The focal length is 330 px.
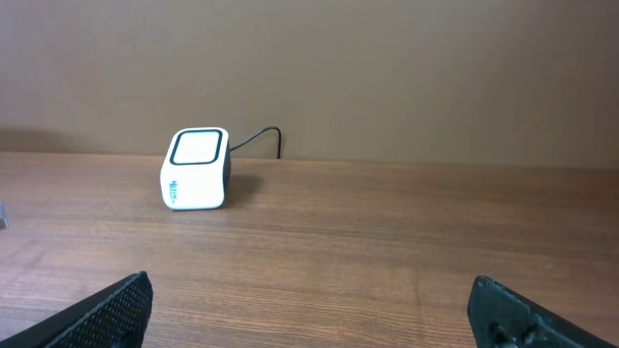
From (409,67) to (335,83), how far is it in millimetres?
125

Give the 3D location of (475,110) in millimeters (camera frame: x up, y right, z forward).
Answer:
(109, 285, 559)

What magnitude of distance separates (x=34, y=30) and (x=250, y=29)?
0.406 meters

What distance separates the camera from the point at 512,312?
0.075 metres

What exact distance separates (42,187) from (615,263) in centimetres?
82.6

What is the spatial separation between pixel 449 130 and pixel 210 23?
45.1cm

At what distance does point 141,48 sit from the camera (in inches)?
22.98

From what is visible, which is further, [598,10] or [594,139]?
[594,139]

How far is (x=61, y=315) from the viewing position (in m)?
0.068

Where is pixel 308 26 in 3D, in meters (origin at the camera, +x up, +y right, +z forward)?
(0.239, 0.000, 0.532)

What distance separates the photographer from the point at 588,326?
297mm

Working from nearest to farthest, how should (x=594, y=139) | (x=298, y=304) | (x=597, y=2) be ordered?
(x=298, y=304)
(x=597, y=2)
(x=594, y=139)

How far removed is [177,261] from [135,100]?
1.278 ft

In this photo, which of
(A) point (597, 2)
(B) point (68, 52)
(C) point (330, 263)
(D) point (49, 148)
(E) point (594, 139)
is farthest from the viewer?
(D) point (49, 148)

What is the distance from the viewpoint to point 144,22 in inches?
22.14

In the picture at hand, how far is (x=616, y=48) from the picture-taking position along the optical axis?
1.610ft

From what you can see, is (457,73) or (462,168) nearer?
(457,73)

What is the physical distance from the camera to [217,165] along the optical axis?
1.550 feet

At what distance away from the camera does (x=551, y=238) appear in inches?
16.12

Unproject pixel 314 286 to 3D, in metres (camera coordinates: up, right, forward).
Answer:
(-0.117, 0.005, 0.346)

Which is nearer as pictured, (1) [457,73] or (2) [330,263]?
(2) [330,263]

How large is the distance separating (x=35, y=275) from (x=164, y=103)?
359 mm

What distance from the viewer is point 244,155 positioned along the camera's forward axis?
2.150ft
